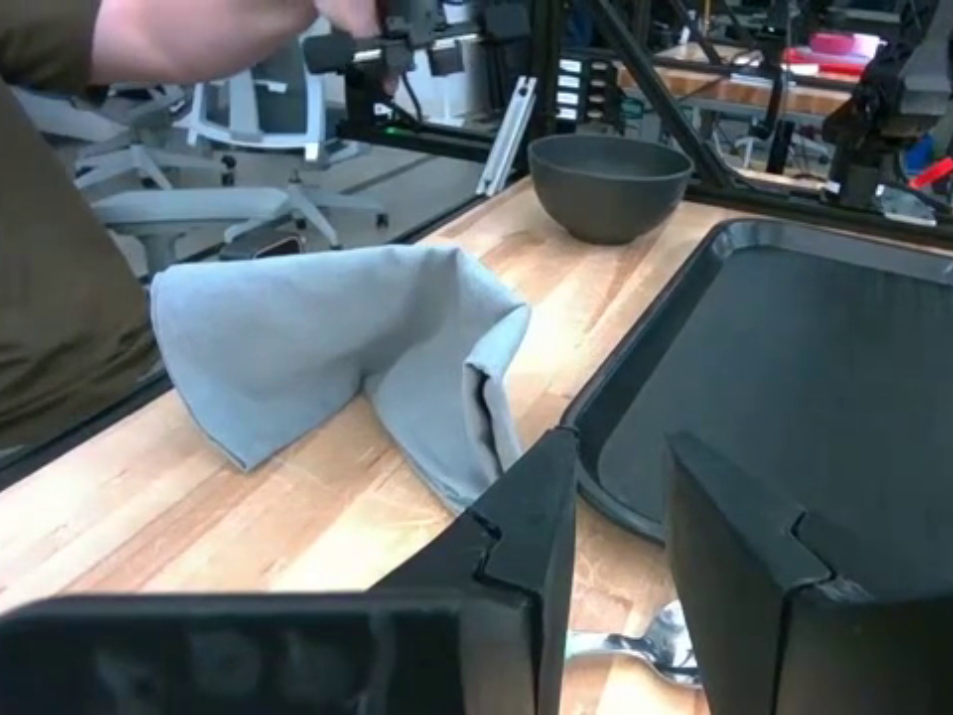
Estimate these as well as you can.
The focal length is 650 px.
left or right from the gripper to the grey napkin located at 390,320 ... Left.
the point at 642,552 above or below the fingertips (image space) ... Below.
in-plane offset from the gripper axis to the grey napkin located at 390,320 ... Left: 10.2 centimeters and down: 4.1 centimeters.
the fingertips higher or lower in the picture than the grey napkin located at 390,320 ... Lower.
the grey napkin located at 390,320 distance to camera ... 32.1 centimeters.
